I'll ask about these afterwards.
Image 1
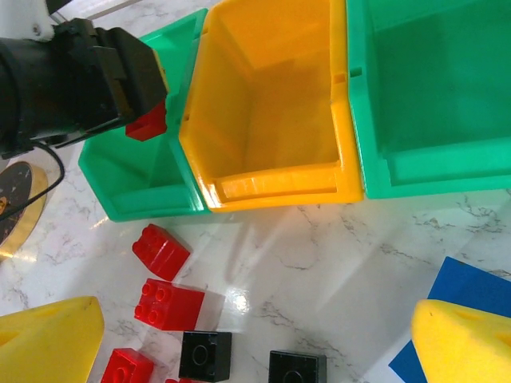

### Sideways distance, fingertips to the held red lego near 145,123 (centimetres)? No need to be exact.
8cm left

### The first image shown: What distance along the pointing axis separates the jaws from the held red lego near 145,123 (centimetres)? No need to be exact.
16cm

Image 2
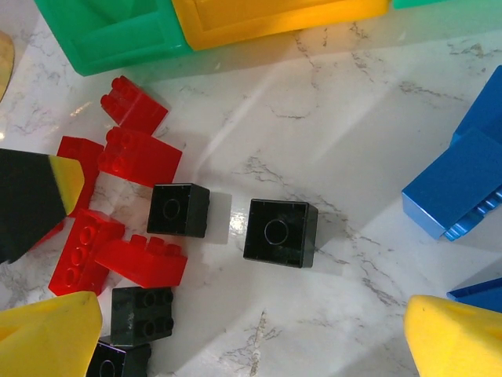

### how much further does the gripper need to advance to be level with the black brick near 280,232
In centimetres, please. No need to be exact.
6cm

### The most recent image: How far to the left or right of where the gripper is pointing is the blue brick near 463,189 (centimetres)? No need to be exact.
7cm right

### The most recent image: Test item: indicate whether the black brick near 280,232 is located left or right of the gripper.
right

